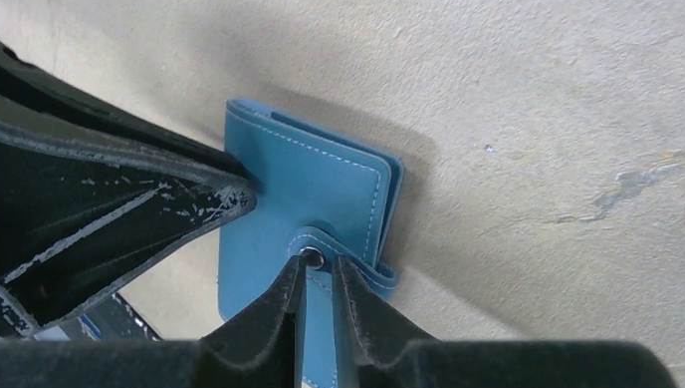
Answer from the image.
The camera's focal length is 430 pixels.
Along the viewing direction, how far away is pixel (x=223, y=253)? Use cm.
18.8
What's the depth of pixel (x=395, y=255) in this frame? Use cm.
15.9
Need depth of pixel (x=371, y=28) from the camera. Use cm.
13.9
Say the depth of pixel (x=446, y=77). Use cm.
13.0
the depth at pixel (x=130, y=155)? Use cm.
12.2
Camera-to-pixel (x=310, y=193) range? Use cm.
15.2
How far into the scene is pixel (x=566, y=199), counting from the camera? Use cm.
12.1
